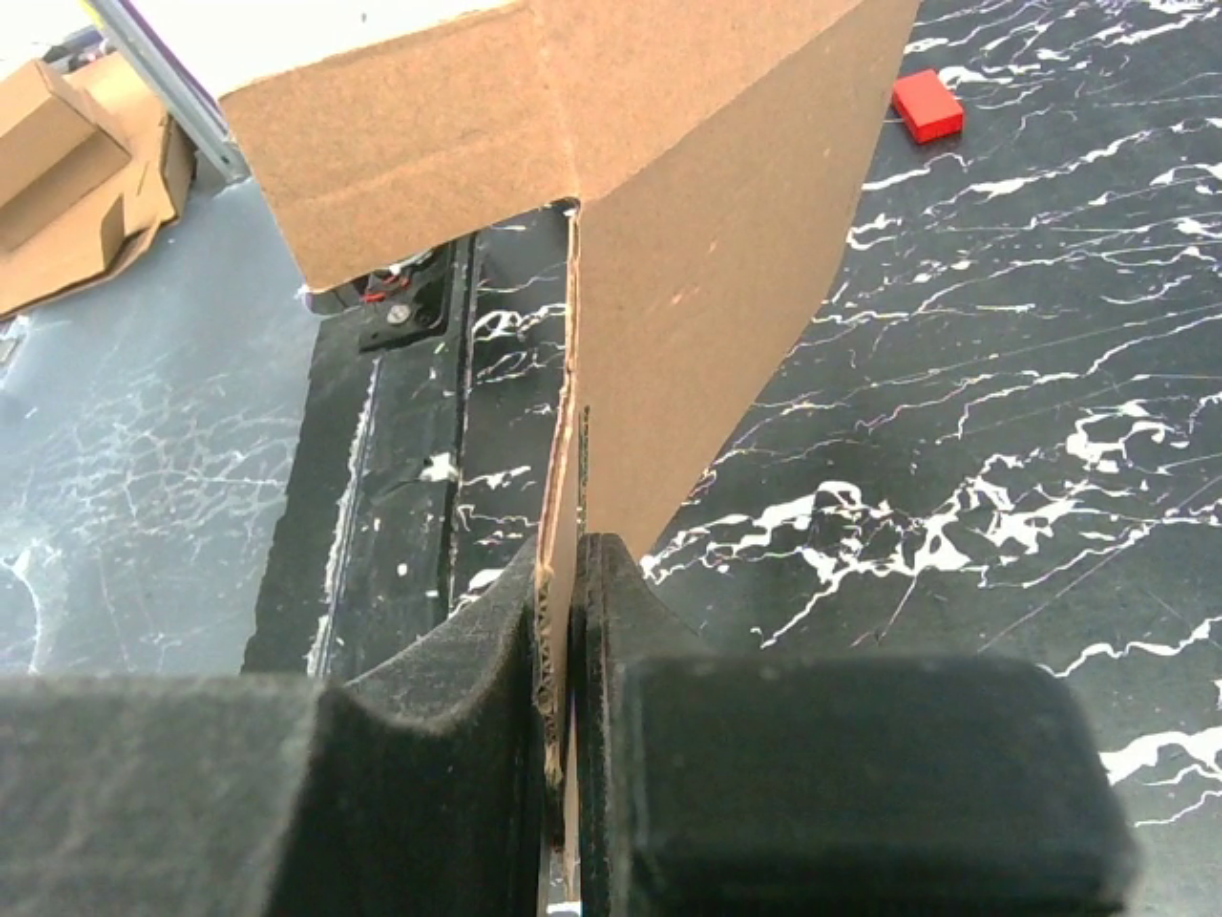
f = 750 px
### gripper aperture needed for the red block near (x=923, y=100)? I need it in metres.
Something like 0.033 m.

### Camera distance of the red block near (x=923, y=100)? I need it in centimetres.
About 48.9 cm.

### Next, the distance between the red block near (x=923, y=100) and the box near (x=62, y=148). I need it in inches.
Around 33.5 in, point to point.

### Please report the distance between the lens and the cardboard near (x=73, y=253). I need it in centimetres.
Close to 77.8 cm.

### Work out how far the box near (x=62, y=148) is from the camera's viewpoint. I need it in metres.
Roughly 0.789 m from the viewpoint.

